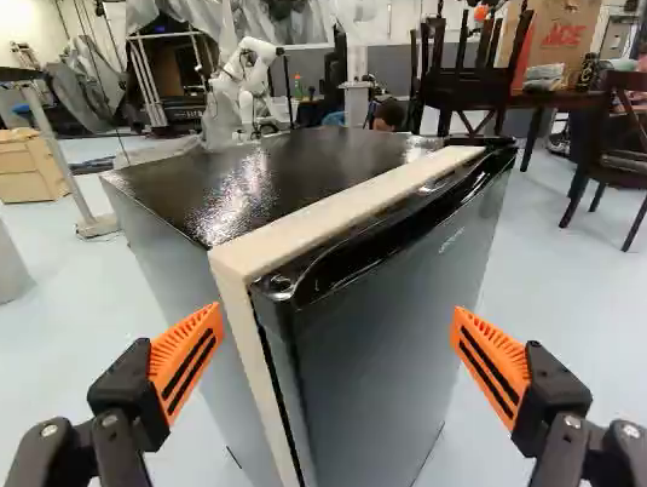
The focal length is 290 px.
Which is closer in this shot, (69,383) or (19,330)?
(69,383)

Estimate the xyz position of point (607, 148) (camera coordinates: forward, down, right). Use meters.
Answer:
(1.592, -0.564, 1.685)

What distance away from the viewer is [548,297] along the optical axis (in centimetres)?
124.2

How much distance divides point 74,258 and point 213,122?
1943mm

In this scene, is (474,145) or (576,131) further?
(576,131)

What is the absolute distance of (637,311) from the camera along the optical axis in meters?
1.121

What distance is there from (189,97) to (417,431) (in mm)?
5765

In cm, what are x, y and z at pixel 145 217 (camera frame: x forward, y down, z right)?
(31.0, -2.6, -18.3)

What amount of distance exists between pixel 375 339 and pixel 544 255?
1.717 m

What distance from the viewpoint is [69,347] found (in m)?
1.207

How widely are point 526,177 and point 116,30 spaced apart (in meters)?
8.583

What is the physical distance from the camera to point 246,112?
2299 mm

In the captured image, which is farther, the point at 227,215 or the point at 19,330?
the point at 19,330

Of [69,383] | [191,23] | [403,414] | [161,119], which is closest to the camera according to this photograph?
[403,414]

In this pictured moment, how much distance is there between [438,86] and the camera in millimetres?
2022

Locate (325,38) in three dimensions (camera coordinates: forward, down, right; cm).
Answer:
(361.7, -254.5, 3.6)

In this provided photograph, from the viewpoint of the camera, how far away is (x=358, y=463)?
36.3 cm

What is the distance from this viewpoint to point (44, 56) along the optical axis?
19.690 feet

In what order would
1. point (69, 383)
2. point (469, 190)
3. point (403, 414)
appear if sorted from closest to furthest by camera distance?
point (469, 190) → point (403, 414) → point (69, 383)

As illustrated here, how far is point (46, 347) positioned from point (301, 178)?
1495 mm

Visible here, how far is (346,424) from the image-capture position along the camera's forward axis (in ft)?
0.974

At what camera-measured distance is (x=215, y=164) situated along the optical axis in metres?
0.422

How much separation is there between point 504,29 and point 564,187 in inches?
53.44
